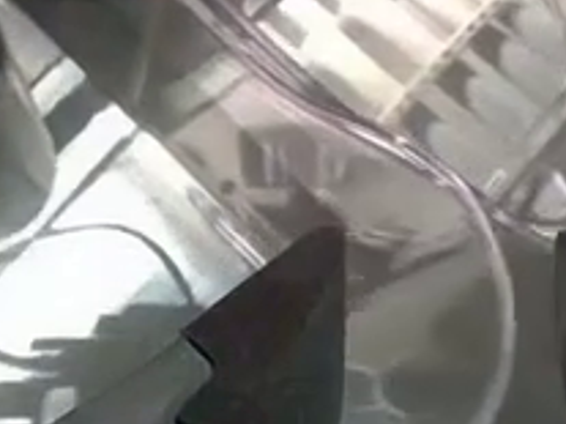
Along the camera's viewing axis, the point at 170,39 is 24cm out.
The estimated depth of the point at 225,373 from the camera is 7cm.
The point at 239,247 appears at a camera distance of 24cm.
